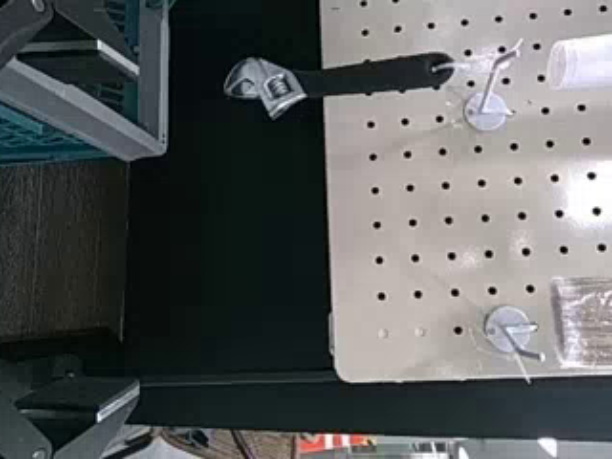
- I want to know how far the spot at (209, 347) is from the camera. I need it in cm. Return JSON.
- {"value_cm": 48.5}
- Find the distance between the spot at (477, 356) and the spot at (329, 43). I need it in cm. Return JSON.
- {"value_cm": 30.2}
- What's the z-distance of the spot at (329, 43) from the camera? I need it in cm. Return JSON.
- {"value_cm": 38.0}
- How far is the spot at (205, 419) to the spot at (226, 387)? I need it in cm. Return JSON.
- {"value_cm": 4.2}
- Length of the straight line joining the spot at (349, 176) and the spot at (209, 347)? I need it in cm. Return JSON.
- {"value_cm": 26.5}
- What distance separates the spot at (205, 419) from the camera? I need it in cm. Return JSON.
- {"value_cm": 46.0}
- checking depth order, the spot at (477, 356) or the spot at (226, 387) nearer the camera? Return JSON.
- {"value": "spot at (477, 356)"}
